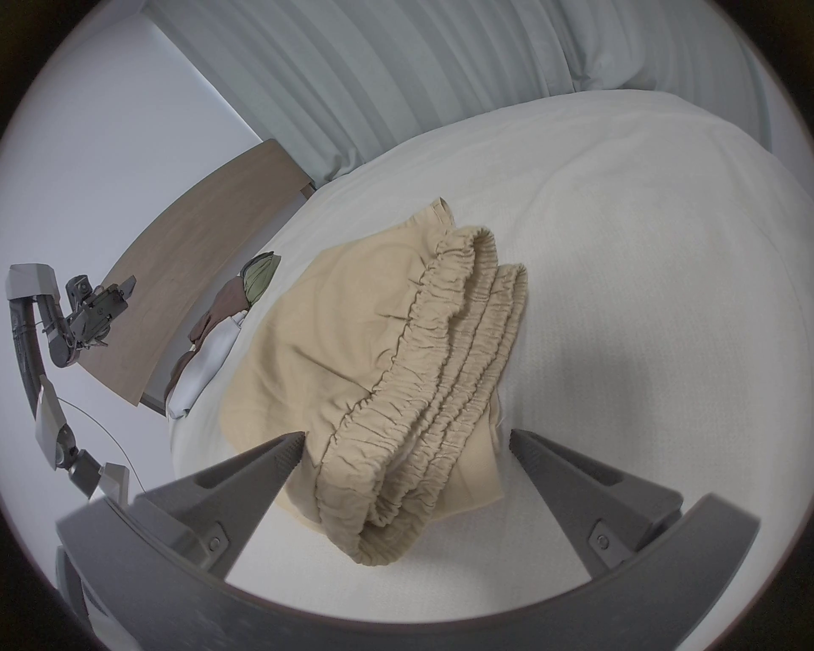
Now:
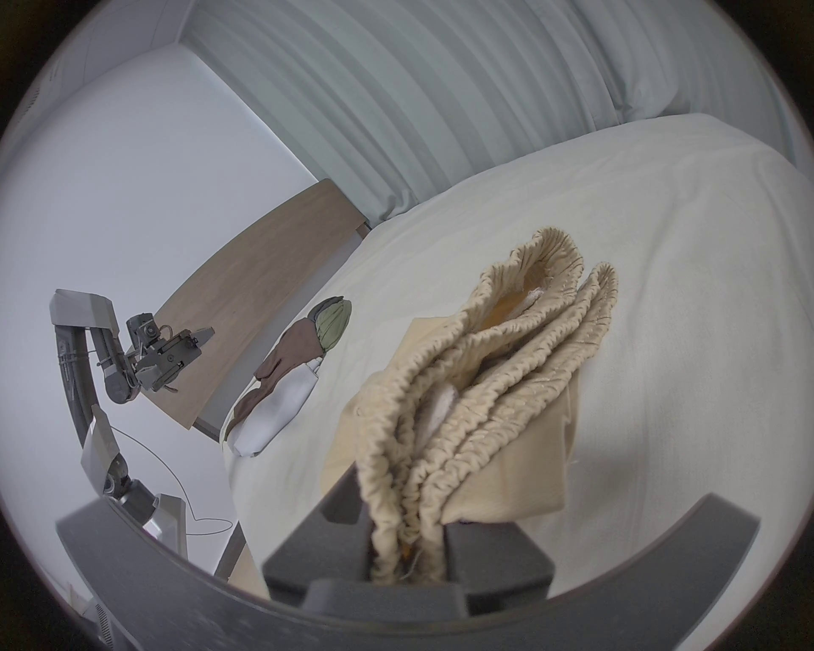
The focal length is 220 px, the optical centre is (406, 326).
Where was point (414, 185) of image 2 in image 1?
[361, 144]
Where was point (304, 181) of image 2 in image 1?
[248, 142]
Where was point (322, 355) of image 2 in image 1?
[247, 308]
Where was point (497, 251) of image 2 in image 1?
[411, 190]
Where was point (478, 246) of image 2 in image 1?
[397, 189]
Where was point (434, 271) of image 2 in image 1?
[354, 216]
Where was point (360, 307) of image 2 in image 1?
[286, 259]
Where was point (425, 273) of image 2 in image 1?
[346, 219]
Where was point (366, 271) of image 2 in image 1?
[301, 227]
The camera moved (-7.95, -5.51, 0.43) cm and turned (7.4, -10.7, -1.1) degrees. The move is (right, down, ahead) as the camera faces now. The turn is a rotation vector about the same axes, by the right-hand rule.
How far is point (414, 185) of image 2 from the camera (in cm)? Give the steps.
Match in image 1: (361, 144)
Lens distortion: too large to triangulate
Depth by eye ≈ 111.7 cm
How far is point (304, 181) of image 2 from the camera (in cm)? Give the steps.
Match in image 1: (248, 142)
Lens distortion: too large to triangulate
Depth by eye ≈ 116.8 cm
